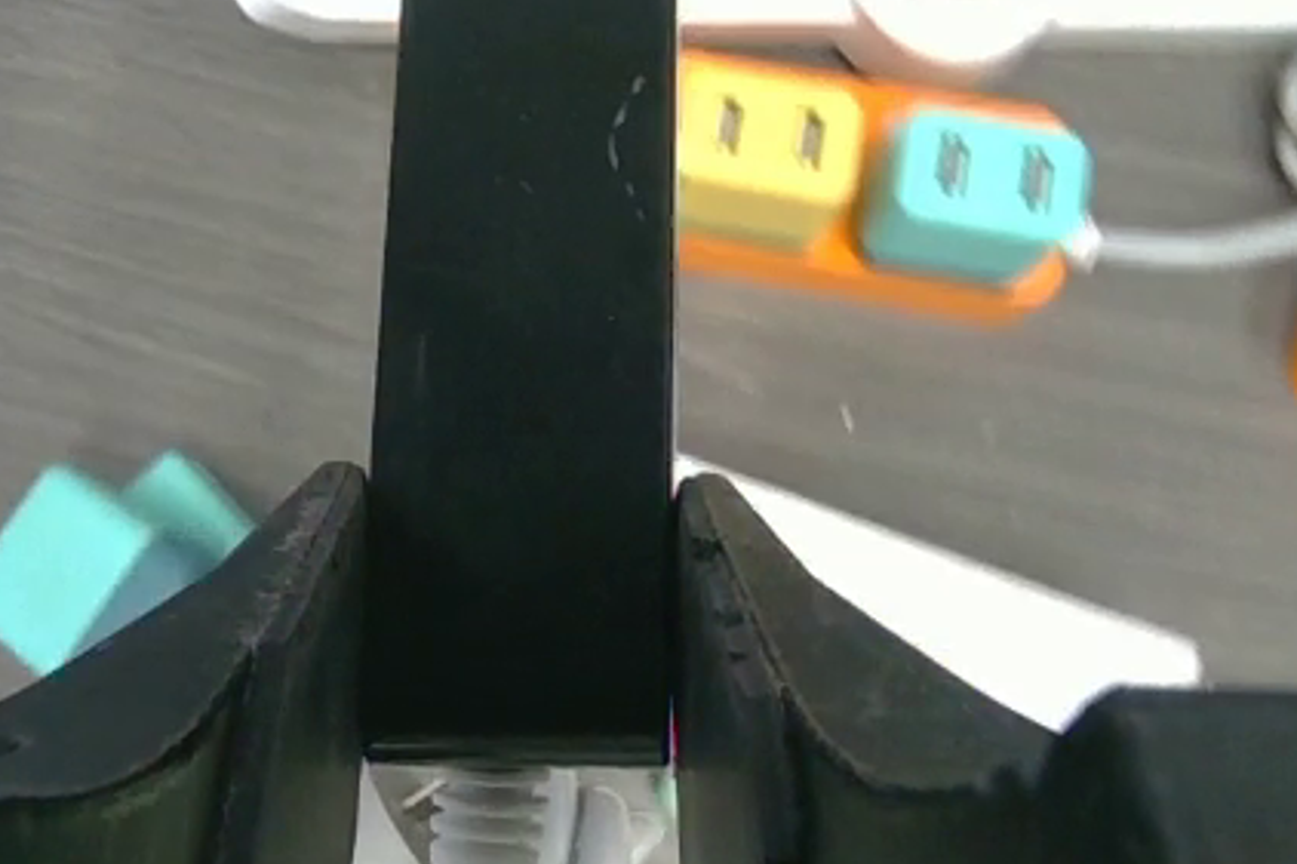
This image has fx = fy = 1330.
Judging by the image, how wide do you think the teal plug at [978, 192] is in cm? About 4.4 cm.
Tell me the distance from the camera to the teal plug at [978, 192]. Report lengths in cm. About 28.2 cm.
